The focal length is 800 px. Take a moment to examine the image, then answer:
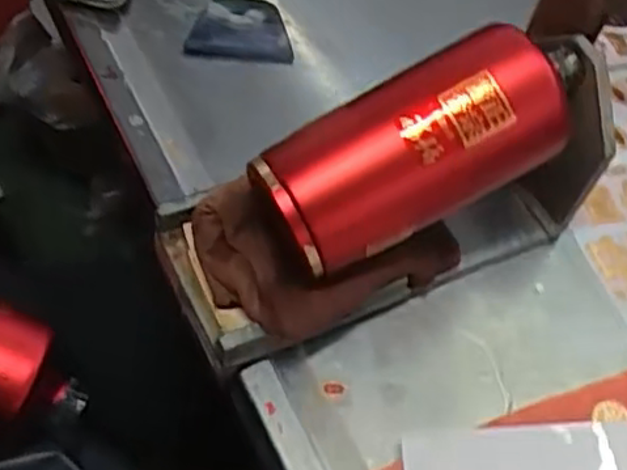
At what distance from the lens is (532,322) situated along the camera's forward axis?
49.9cm

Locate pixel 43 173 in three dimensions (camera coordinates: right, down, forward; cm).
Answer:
(-43.2, -9.9, 129.8)

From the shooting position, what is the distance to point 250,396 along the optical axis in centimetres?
44.2

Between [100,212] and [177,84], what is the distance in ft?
2.397

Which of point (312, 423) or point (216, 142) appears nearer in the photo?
point (312, 423)

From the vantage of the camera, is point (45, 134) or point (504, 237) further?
point (45, 134)

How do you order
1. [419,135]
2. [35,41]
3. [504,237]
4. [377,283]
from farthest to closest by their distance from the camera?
[35,41]
[504,237]
[377,283]
[419,135]

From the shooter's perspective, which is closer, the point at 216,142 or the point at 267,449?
the point at 267,449

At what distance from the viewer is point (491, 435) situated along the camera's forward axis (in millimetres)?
438

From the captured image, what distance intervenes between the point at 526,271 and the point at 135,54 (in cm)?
31.7

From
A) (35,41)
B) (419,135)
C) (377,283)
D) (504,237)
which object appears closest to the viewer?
(419,135)

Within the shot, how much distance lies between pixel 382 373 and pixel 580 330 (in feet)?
0.429

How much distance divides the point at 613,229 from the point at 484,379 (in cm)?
15.4

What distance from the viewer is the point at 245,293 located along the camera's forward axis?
44.2 centimetres

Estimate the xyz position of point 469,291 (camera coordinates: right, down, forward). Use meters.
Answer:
(0.099, 0.036, 0.509)

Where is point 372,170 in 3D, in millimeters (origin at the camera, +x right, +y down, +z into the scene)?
(31, -34, 425)

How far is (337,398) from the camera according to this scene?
0.453 m

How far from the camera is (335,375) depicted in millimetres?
461

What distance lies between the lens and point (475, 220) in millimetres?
499

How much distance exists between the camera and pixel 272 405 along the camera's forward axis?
44.0cm

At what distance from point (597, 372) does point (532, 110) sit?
16.4 centimetres

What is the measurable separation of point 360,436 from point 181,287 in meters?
0.131

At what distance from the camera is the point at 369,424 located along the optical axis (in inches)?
17.52
